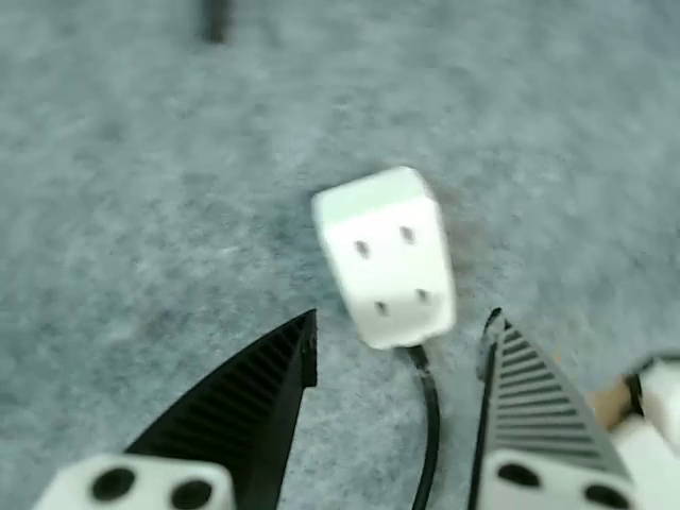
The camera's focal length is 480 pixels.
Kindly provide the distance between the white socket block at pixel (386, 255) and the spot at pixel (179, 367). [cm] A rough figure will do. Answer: 8
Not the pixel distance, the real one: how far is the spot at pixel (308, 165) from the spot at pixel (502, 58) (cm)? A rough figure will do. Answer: 6
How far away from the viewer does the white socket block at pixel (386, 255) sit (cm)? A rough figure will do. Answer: 12
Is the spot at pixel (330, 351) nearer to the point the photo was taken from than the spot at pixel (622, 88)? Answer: No.
